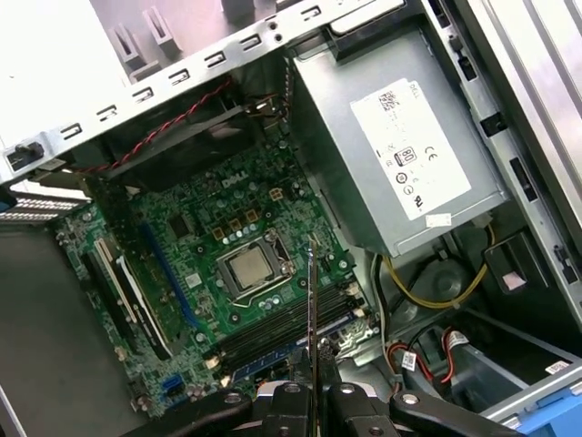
Tell me if the CPU socket at x=247, y=266 is beyond 7 inches from the camera.
A. Yes
B. No
A

what is the distance from camera to the spot at pixel x=402, y=358 minus the distance to the spot at pixel x=21, y=375
A. 3.2 inches
B. 10.7 inches
C. 19.7 inches
D. 5.8 inches
A

Between the CPU socket at x=247, y=266 and the spot at pixel x=21, y=375, how far is it?
A. 13.7 inches
B. 7.4 inches
C. 4.0 inches
D. 25.5 inches
B

Can you measure the spot at pixel x=32, y=411 to the spot at pixel x=35, y=34?
A. 26.9 inches
B. 13.9 inches
C. 52.1 inches
D. 7.2 inches
B

Is the camera closer to the spot at pixel x=32, y=411 than to the spot at pixel x=228, y=262?
A. No
B. Yes
B

